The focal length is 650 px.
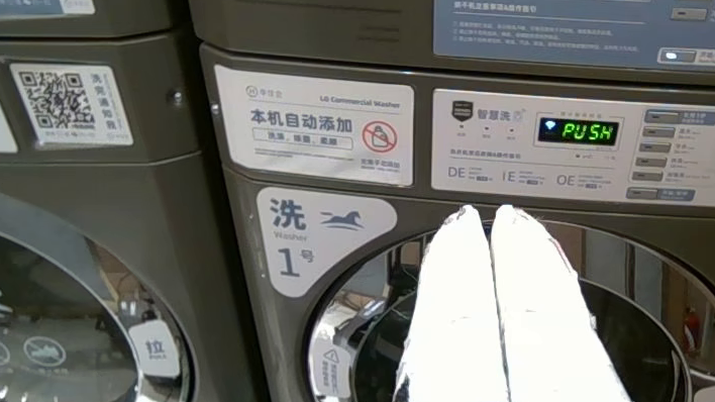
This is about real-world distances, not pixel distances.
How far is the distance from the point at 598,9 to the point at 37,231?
0.647 m

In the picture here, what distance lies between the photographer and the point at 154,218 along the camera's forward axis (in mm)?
767

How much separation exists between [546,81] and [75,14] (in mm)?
426

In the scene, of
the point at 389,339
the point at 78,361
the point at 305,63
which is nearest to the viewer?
the point at 305,63

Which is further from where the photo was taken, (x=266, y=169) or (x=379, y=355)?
(x=379, y=355)

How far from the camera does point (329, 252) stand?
0.717 m

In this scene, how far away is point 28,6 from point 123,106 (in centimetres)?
11.3

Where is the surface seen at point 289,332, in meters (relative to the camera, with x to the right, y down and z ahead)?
(-0.082, 0.161, 0.809)

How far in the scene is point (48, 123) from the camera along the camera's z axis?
707 millimetres

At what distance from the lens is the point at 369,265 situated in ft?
2.342

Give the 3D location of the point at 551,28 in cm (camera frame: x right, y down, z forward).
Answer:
(15.7, -13.9, 52.9)

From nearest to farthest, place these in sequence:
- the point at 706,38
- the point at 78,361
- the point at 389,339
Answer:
the point at 706,38 < the point at 389,339 < the point at 78,361

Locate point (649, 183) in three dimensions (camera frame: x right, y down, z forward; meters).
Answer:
(0.273, -0.018, 0.591)

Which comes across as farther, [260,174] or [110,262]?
[110,262]

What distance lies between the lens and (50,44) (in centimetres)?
65.7

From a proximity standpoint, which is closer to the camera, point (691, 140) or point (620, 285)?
point (691, 140)

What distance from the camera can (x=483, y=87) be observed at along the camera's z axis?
57.0cm

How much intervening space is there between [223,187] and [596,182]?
42.1 cm

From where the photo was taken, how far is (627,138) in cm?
56.9

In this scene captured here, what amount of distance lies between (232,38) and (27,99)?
23.3 cm

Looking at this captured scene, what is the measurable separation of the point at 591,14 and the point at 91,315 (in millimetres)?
697

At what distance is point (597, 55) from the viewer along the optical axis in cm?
53.3

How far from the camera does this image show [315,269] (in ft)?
2.413
